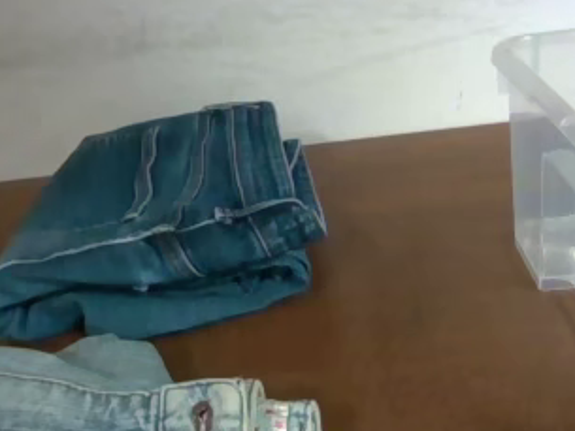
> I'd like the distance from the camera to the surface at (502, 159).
54.5 centimetres
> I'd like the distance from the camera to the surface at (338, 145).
61.8 centimetres
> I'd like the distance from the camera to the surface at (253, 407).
26.6 centimetres
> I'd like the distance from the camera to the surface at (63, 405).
27.5 centimetres
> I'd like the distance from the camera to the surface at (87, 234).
40.1 centimetres
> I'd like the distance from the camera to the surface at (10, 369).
29.3 centimetres
